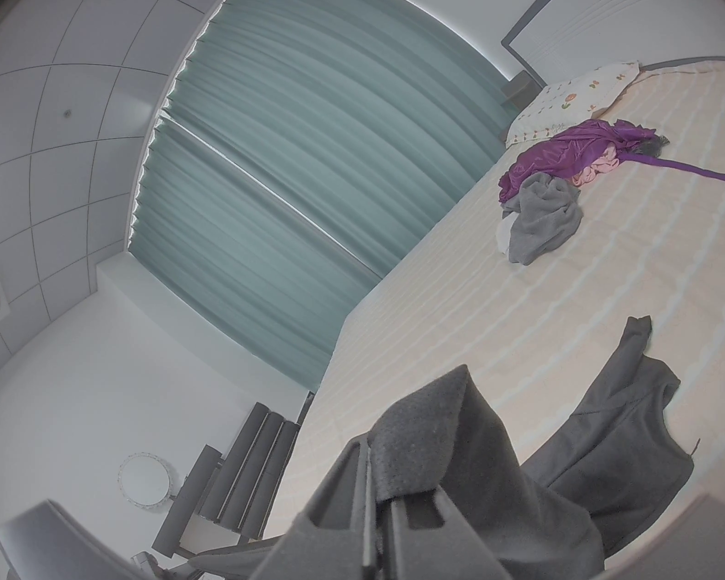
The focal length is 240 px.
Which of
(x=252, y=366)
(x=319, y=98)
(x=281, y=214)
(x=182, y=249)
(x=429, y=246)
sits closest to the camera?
(x=429, y=246)

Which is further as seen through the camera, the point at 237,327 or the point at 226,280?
the point at 237,327

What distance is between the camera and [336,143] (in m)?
1.51

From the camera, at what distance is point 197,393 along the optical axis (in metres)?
1.99

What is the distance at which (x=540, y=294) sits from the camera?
36.5 centimetres

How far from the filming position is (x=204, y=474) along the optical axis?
137.7cm

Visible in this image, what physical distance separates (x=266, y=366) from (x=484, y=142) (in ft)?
9.47

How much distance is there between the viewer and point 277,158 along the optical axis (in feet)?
5.24

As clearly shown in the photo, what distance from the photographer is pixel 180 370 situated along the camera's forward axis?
6.623 ft

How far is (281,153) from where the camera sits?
1576 millimetres

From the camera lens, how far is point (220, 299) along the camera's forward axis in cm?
224.4

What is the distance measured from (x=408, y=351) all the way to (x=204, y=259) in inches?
87.74

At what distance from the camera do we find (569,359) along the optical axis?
24.6 cm

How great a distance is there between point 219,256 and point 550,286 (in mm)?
2374

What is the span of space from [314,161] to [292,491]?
6.045 ft

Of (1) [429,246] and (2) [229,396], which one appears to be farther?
(2) [229,396]

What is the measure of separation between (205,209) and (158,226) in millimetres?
730

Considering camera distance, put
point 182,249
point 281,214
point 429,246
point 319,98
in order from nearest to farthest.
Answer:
point 429,246
point 319,98
point 281,214
point 182,249

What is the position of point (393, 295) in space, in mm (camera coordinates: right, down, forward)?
(147, 24, 1125)

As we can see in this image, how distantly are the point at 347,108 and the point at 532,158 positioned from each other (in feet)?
4.55

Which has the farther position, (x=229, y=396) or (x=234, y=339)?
(x=234, y=339)

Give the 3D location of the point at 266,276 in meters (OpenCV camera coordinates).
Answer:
(-0.852, -0.129, 2.040)

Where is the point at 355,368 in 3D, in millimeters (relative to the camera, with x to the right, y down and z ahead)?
(-27, 305, 897)
